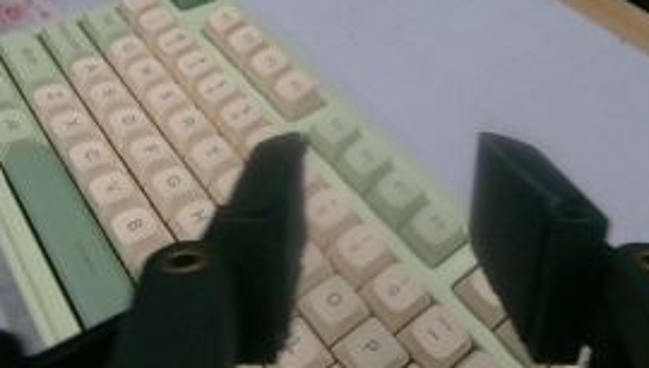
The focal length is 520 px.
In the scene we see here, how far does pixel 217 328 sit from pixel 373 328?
0.110m

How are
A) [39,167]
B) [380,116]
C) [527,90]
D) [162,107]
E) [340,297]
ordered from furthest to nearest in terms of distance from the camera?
1. [527,90]
2. [380,116]
3. [162,107]
4. [39,167]
5. [340,297]

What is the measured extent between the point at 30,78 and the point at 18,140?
3.5cm

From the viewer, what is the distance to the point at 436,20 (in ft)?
1.112

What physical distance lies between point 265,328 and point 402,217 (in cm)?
11.8

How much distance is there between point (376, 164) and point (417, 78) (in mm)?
119

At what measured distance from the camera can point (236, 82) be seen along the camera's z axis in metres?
0.232

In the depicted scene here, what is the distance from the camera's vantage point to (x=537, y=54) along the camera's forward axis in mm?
327

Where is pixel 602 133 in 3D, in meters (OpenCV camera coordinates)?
(0.156, -0.028, 0.285)

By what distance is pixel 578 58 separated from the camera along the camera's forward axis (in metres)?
0.328

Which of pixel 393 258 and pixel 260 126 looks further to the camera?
pixel 260 126

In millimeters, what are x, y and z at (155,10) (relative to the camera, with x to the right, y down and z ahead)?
(-81, -83, 251)

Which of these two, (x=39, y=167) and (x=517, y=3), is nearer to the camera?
(x=39, y=167)

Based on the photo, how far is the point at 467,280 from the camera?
0.572 feet

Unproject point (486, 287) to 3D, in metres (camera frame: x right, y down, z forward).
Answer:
(0.053, 0.034, 0.171)

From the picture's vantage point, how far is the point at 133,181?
0.642 ft

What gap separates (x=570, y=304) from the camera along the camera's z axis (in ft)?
0.247

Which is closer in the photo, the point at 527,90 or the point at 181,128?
the point at 181,128

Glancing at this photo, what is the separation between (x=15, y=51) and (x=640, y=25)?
431 millimetres

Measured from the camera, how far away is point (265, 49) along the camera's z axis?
0.235 metres

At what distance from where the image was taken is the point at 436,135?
26.9 centimetres

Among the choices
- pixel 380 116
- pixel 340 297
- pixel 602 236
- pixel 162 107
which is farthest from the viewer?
pixel 380 116

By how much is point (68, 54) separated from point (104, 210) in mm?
89
